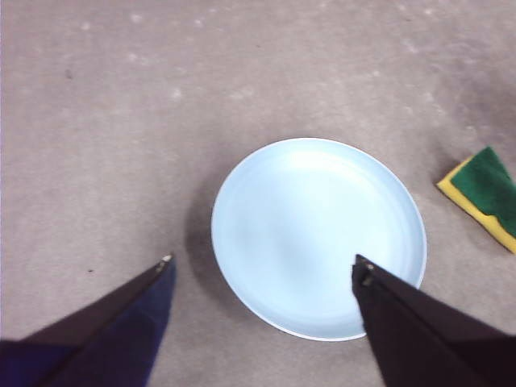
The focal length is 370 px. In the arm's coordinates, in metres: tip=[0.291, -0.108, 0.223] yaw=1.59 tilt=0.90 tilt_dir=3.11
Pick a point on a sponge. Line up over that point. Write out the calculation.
Sponge: pixel (484, 194)
Where the gripper would land: (250, 354)
Error right in the picture ≈ 0.235 m
Error up in the picture ≈ 0.147 m
Picture right, in the arm's axes = (cos(yaw), sin(yaw)) = (cos(1.59), sin(1.59)) = (-0.019, 1.000)
Picture up, in the arm's axes = (-sin(yaw), cos(yaw)) = (-1.000, -0.019)
Move = error right × picture right + error up × picture up = 0.235 × (-0.019, 1.000) + 0.147 × (-1.000, -0.019) = (-0.151, 0.232) m
Target = tip + move = (0.291, -0.108) + (-0.151, 0.232) = (0.140, 0.124) m
Length of the move = √((-0.151)² + 0.232²) = 0.277 m
Lined up to begin with (within 0.02 m)? 0.277 ≥ 0.02, so no
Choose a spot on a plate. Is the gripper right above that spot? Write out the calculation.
Plate: pixel (318, 234)
Where the gripper would land: (250, 354)
Error right in the picture ≈ 0.066 m
Error up in the picture ≈ 0.110 m
Picture right, in the arm's axes = (cos(yaw), sin(yaw)) = (cos(1.59), sin(1.59)) = (-0.019, 1.000)
Picture up, in the arm's axes = (-sin(yaw), cos(yaw)) = (-1.000, -0.019)
Move = error right × picture right + error up × picture up = 0.066 × (-0.019, 1.000) + 0.110 × (-1.000, -0.019) = (-0.111, 0.064) m
Target = tip + move = (0.291, -0.108) + (-0.111, 0.064) = (0.180, -0.044) m
Length of the move = √((-0.111)² + 0.064²) = 0.128 m
Lined up (within 0.02 m)? 0.128 ≥ 0.02, so no
